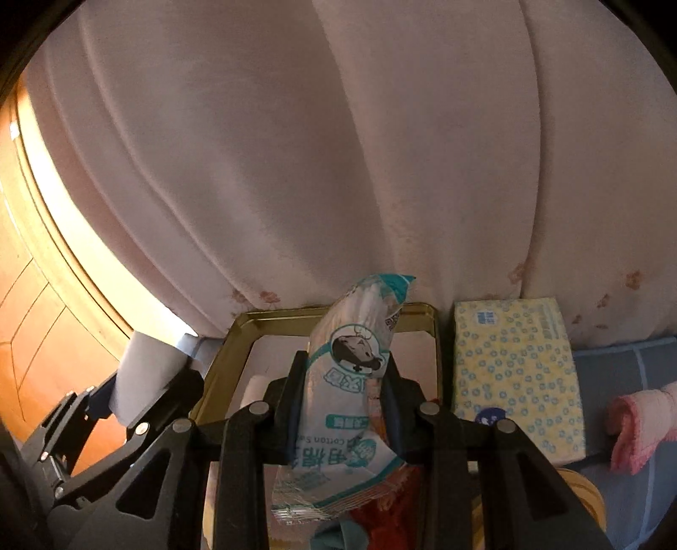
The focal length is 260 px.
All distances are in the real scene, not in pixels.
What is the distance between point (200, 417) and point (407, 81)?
272 millimetres

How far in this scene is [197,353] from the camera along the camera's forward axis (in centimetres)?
28.3

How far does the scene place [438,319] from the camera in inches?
7.38

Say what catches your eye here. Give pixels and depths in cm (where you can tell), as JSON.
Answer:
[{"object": "pale curtain", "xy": [338, 169], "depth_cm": 12.5}, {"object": "yellow dotted tissue pack", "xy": [512, 368], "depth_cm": 12.3}, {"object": "blue checked cloth", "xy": [626, 359]}, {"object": "pink towel", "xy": [639, 423]}]

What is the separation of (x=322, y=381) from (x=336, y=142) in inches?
4.21

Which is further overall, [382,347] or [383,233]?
[383,233]

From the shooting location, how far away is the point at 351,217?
0.487 ft

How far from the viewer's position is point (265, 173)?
4.90 inches

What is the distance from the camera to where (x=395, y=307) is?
0.11m

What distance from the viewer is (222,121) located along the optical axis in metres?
0.10

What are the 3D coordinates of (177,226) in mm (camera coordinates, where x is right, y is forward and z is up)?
(-124, 165, 48)

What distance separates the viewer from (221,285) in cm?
21.7

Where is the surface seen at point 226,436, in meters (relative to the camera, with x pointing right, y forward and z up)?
(-0.031, 0.058, -0.040)

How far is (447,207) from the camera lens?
0.404 ft

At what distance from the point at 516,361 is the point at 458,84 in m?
0.15

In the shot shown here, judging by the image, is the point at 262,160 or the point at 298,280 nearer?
the point at 262,160

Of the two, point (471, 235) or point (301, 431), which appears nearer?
point (301, 431)

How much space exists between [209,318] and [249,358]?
65 mm
